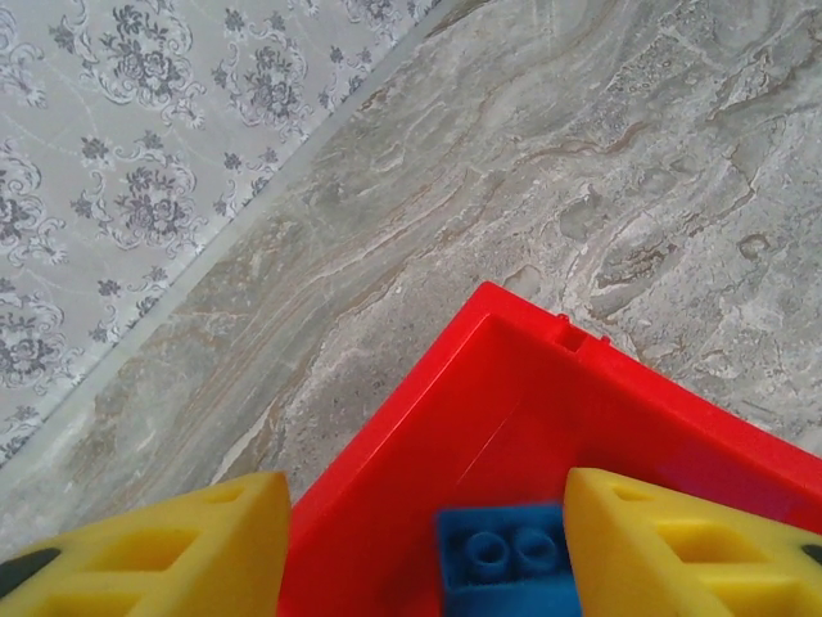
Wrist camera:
Q1. Determine how far the end effector tips are from the red tray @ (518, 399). Give it in cm. A rough figure will do. Format: JSON
A1. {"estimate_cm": 12}

Q2. Tell me the along-axis distance from the gripper's tips to the small blue plastic brick. Give it in cm. A rough figure will do. Format: JSON
A2. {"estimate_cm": 4}

Q3. Is the gripper to the left of the small blue plastic brick in the image? Format: JSON
A3. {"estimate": true}

Q4. To point my fingers straight at the small blue plastic brick, up or down in my image? Format: JSON
A4. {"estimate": "down"}

